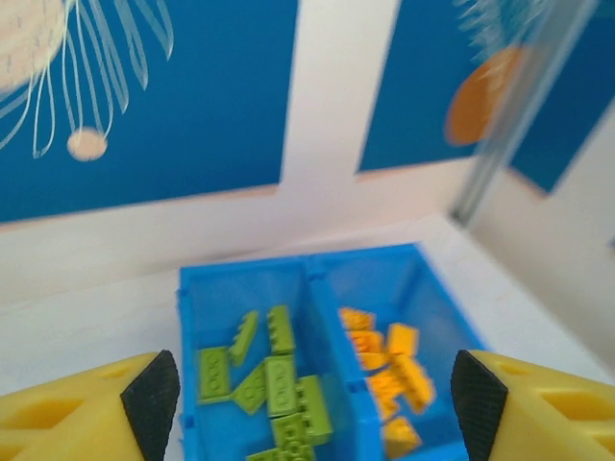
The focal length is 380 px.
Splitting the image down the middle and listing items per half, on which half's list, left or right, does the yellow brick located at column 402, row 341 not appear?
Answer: left
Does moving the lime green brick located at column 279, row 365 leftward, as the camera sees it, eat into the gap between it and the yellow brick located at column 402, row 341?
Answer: no
